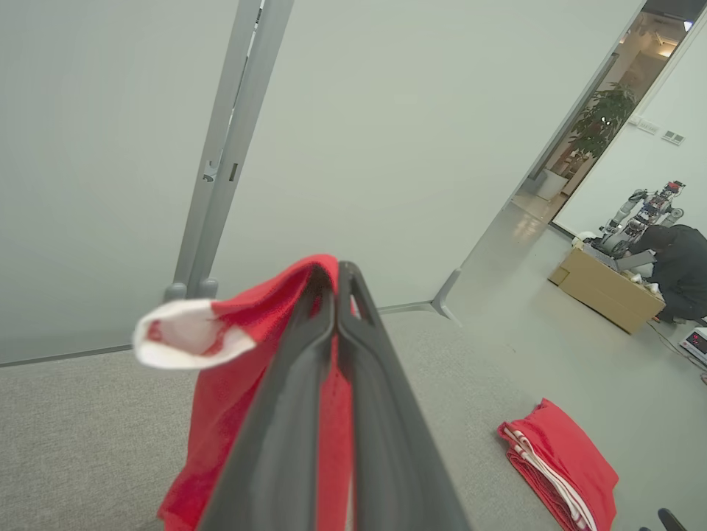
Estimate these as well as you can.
Camera-to-spot at pixel column 70, row 403 range?
=> About 0.314 metres
checking depth order, the spot at pixel column 65, row 20 or the spot at pixel column 463, row 121 nearer the camera?
=> The spot at pixel column 65, row 20
Compared with the spot at pixel column 649, row 268, is the spot at pixel column 109, row 147 closer to the camera?
=> Yes
Is it the case that the spot at pixel column 596, row 180 lies farther from the camera than the spot at pixel column 70, row 124?
=> Yes
How long would a straight line from the spot at pixel column 649, row 268 to the spot at pixel column 65, row 20 be?
=> About 3.506 metres
